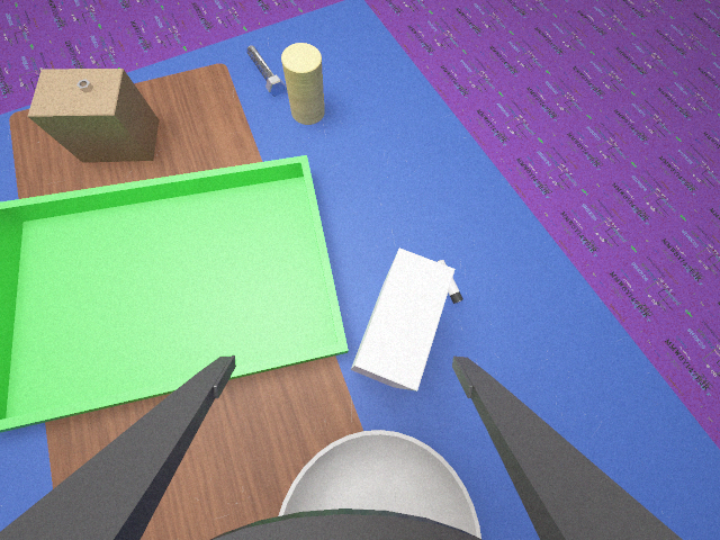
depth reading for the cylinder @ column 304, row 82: 12.9 inches
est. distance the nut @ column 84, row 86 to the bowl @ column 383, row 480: 16.9 inches
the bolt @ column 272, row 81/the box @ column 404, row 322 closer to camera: The box
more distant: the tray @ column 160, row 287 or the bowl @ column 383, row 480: The tray
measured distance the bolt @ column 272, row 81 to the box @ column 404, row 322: 12.7 inches
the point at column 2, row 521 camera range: 9.9 inches
